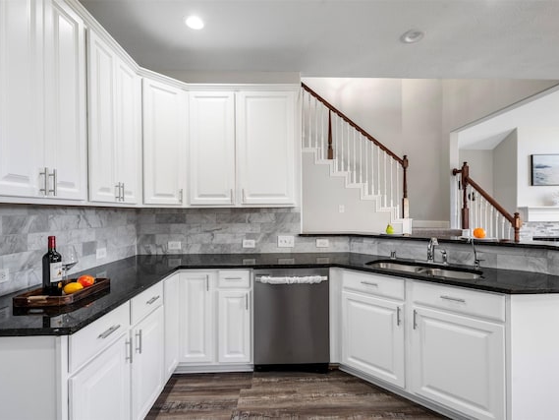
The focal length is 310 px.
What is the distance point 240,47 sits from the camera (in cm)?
286

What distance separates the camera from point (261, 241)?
335 cm

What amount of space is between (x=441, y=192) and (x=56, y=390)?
6.52 metres

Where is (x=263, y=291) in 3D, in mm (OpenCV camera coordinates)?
(-130, 688, 2593)

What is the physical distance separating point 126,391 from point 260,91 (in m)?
2.57

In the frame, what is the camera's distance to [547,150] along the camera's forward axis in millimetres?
6419

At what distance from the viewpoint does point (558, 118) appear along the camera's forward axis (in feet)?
19.3

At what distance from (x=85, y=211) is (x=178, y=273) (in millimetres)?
858

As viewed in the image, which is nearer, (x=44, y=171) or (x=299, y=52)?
(x=44, y=171)

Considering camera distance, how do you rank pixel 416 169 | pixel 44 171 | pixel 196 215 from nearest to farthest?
pixel 44 171
pixel 196 215
pixel 416 169

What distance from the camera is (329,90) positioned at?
19.5 feet

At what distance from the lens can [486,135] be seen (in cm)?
654

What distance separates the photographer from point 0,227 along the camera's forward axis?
1.70 m

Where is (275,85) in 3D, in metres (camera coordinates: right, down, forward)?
(-0.04, -1.20, 2.96)

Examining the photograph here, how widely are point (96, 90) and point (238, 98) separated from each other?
128 centimetres

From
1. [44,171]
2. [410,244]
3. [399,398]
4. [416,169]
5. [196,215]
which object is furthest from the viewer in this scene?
[416,169]

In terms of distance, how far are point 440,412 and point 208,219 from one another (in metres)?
2.58

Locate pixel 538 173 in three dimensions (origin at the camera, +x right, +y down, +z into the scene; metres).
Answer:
(5.53, -0.78, 6.43)

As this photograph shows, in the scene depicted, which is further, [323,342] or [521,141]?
[521,141]

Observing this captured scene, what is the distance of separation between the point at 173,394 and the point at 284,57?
313 cm

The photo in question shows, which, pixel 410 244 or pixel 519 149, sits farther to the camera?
pixel 519 149

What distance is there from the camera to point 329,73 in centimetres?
341

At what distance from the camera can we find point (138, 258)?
3042mm
